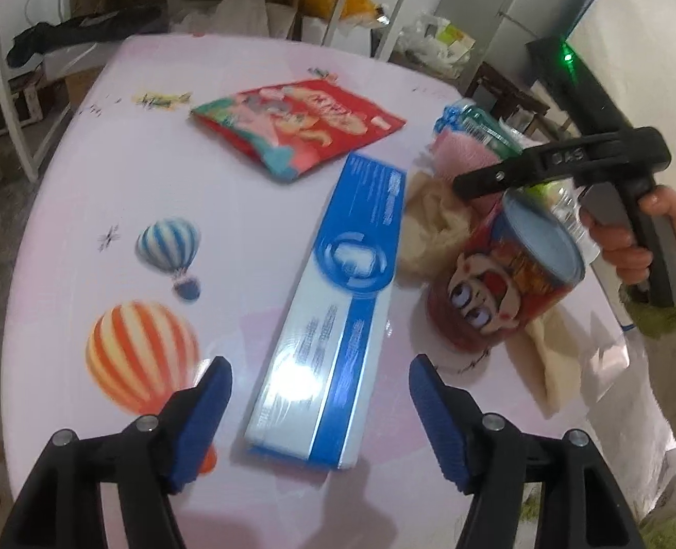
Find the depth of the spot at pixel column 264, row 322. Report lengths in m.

0.167 metres

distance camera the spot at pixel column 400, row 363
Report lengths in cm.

17.9 centimetres

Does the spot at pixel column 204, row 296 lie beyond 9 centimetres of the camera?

yes

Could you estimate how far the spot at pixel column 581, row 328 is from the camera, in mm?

255 millimetres

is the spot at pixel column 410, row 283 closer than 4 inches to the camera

no

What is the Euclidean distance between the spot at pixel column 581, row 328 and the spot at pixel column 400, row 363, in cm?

23.0 centimetres

